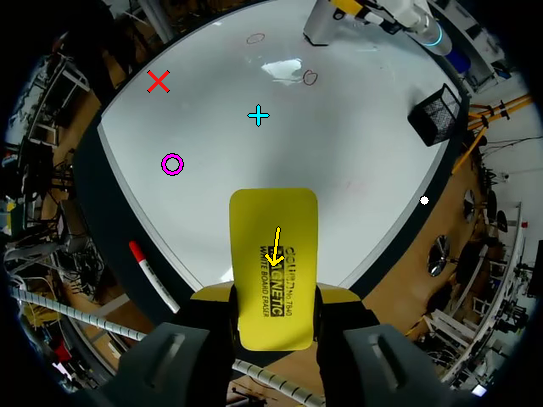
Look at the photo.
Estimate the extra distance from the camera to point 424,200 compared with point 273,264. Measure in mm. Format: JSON {"answer_mm": 148}
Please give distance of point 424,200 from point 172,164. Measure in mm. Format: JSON {"answer_mm": 419}
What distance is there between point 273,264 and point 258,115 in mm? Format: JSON {"answer_mm": 212}
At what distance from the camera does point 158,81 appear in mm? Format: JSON {"answer_mm": 224}
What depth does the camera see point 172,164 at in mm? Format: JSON {"answer_mm": 225}
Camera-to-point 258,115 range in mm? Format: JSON {"answer_mm": 228}
